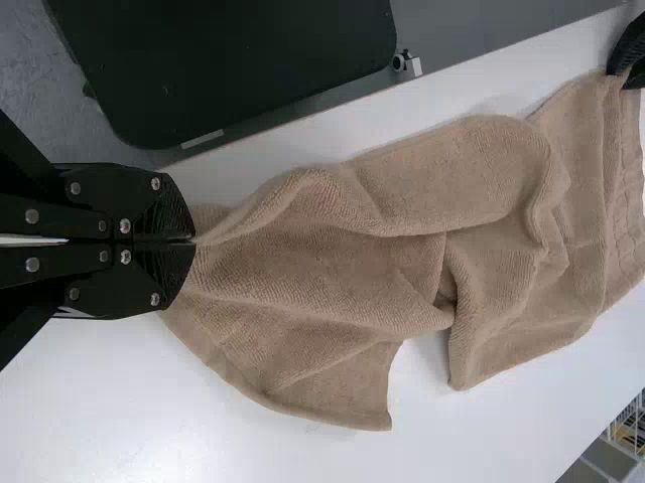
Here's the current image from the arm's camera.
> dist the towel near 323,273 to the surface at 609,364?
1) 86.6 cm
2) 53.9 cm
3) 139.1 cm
2) 53.9 cm
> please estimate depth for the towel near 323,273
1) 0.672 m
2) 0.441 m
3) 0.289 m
3) 0.289 m
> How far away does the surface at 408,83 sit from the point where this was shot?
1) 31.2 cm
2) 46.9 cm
1) 31.2 cm
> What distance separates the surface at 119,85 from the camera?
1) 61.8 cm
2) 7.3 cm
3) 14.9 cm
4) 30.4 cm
1) 61.8 cm
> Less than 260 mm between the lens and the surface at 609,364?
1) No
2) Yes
1) No
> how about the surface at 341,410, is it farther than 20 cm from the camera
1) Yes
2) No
1) Yes
